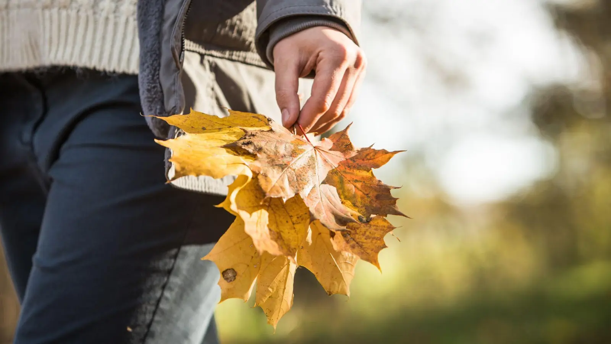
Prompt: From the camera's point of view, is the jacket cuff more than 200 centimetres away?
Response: no

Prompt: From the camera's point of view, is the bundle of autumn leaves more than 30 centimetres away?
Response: yes

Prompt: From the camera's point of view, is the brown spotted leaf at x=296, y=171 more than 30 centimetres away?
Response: yes

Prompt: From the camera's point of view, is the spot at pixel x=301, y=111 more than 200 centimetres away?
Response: no

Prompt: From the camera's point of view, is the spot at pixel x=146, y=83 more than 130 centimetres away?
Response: no

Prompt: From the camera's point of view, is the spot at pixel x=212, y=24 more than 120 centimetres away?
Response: no

